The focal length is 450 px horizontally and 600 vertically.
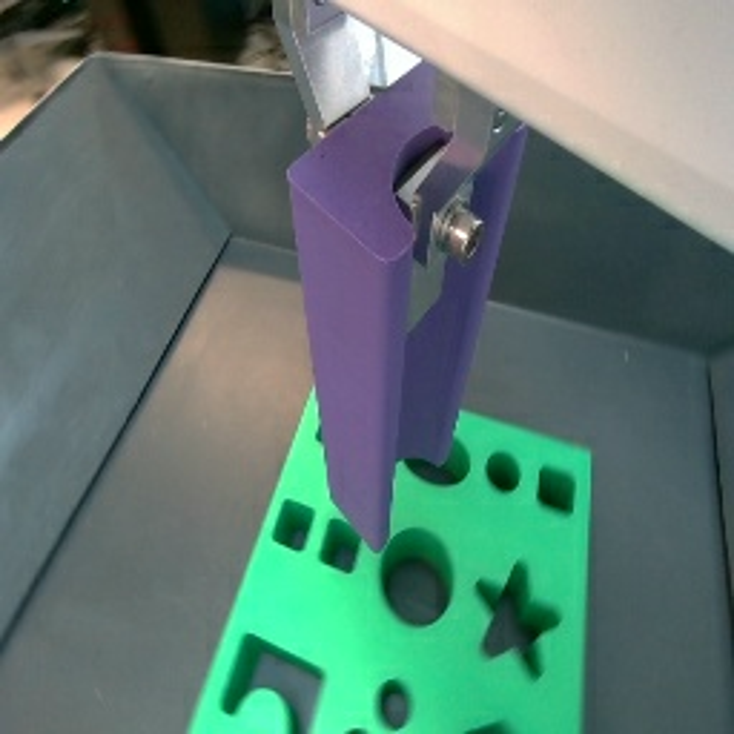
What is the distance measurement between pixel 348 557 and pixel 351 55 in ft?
0.999

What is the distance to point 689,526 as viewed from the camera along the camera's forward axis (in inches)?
14.25

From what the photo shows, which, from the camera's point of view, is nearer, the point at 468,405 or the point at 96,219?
the point at 468,405

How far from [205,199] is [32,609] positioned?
36.4cm

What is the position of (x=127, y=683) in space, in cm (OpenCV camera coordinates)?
(-17.8, 18.3, 34.1)

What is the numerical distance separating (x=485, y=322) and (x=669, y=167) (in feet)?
1.378

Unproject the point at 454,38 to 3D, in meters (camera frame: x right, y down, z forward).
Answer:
(0.016, -0.042, 0.075)

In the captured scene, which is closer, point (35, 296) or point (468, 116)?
point (468, 116)

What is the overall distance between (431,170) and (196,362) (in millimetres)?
414

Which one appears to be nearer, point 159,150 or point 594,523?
point 594,523

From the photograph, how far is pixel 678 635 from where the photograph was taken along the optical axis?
1.075ft

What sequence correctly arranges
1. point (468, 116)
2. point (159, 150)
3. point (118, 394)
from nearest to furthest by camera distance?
point (468, 116) < point (118, 394) < point (159, 150)

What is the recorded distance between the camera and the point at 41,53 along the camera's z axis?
6.625ft

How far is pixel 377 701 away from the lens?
0.926ft

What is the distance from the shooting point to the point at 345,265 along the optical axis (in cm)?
11.2

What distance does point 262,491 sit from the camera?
0.405 m

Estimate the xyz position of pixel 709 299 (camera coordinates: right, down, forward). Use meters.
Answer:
(0.319, -0.046, 0.403)

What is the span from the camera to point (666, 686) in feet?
1.030

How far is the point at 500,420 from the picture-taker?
1.376ft

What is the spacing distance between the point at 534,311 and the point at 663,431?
5.69 inches

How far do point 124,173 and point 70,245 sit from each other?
0.089m

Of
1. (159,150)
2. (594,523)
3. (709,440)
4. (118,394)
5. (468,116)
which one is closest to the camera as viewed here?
(468,116)

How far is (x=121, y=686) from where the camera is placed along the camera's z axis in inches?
13.42
